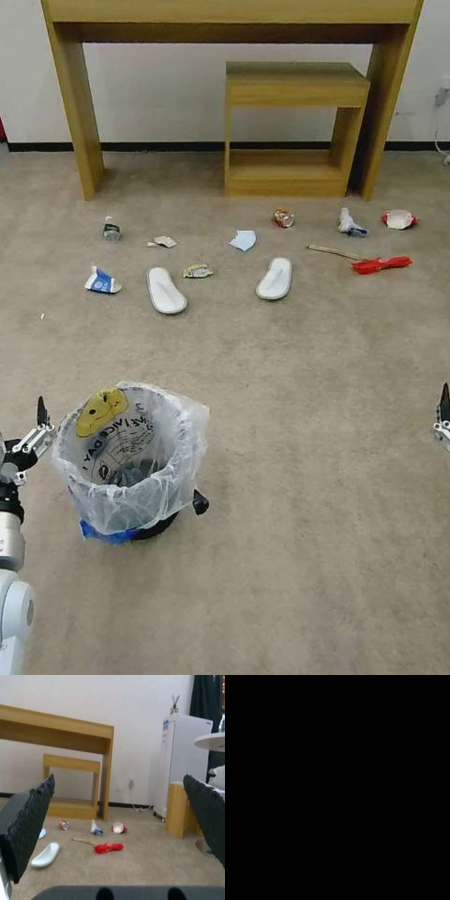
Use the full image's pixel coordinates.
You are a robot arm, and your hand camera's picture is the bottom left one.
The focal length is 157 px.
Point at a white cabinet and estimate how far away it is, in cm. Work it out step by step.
Location: (180, 763)
Opposite edges: (162, 764), (206, 770)
Size in pixels = √((206 - 162)² + (770 - 764)²) = 44 px
Real size ≈ 54.3 cm
Depth = focal length × real size / size in pixels = 157 × 54.3 / 44 = 193.8 cm
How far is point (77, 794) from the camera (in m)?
2.23
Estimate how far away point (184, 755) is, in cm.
191.0
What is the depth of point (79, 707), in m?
2.20
